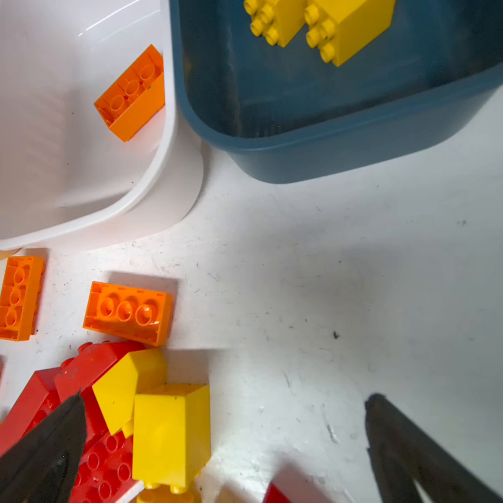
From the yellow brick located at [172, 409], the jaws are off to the right as seen in the photo.
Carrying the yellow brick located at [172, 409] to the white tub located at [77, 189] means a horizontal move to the left in the frame.
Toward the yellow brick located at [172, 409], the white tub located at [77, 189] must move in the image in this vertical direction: down.
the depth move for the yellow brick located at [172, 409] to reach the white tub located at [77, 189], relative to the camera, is farther
